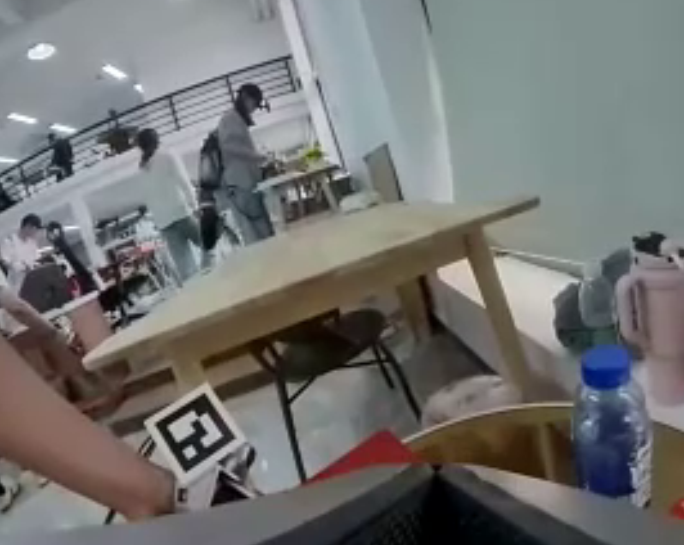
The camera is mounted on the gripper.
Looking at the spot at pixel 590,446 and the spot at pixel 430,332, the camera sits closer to the spot at pixel 590,446.
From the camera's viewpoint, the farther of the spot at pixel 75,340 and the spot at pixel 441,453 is the spot at pixel 75,340.
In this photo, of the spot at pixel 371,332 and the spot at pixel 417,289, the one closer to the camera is the spot at pixel 371,332.
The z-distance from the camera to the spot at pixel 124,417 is 2.18 metres.
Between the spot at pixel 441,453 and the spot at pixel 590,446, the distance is 0.36 metres.
